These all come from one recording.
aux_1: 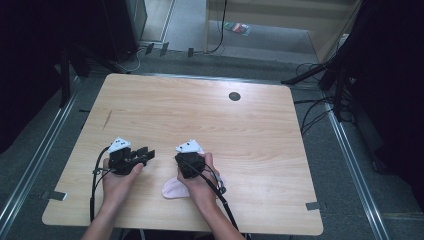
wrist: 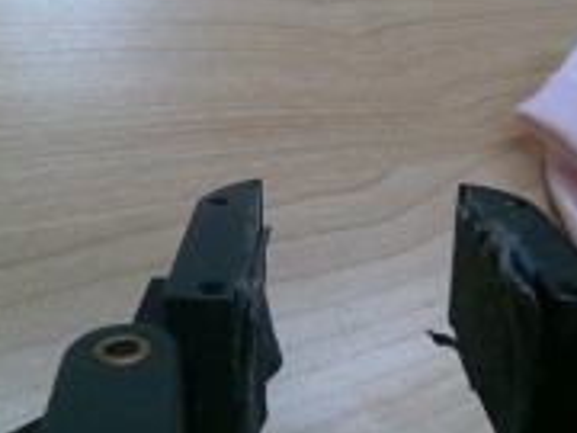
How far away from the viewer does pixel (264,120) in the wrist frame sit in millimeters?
167 mm
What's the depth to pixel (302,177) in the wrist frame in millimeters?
159 mm
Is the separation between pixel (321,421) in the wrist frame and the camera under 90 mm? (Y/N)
N
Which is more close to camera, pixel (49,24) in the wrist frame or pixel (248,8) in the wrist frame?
Pixel (49,24) in the wrist frame
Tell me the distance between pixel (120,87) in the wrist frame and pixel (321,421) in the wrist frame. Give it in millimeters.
86 mm
